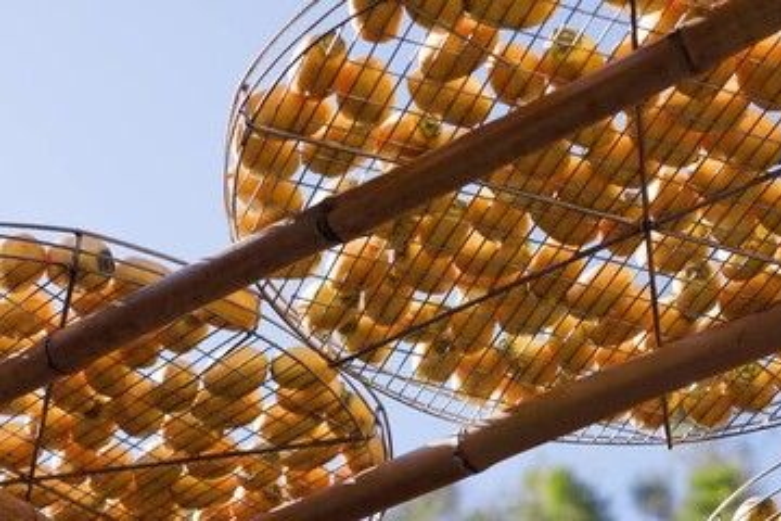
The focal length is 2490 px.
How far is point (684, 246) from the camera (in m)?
1.921
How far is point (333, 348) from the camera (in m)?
2.006
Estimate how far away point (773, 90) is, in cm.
183.5
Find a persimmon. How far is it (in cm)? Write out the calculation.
Location: (287, 109)
Edges: (248, 105), (330, 118)
Apparent size = √((330 − 248)² + (118 − 105)²) = 83 px
Actual size ≈ 6.2 cm
Distance from the camera = focal length × actual size / apparent size = 2490 × 6.2 / 83 = 186.0 cm
